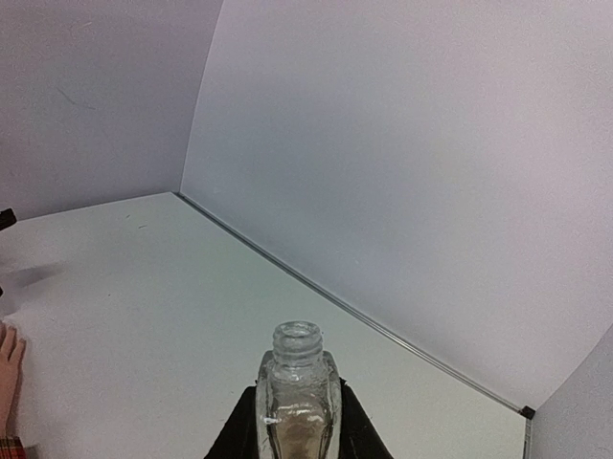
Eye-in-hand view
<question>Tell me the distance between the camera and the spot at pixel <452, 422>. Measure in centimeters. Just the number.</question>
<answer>46.3</answer>
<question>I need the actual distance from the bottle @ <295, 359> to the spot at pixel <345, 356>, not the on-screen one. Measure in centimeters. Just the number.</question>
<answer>52.7</answer>
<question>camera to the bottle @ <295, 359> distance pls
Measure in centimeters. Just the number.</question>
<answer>7.9</answer>
